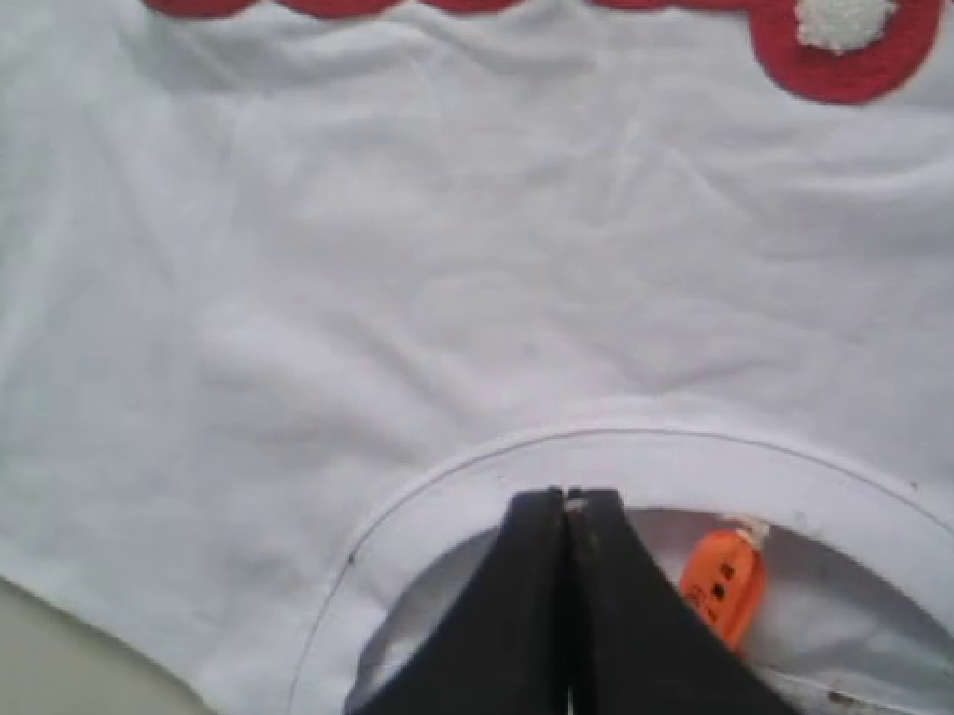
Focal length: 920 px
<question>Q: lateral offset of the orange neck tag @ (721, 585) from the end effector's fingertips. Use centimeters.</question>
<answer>The left/right gap between the gripper fingers and the orange neck tag @ (721, 585) measures 3.4 cm to the right.</answer>
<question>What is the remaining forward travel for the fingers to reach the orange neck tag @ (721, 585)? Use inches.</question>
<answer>Counting only the direction the gripper points, the orange neck tag @ (721, 585) is ahead of the jaw tips by 2.5 in.</answer>
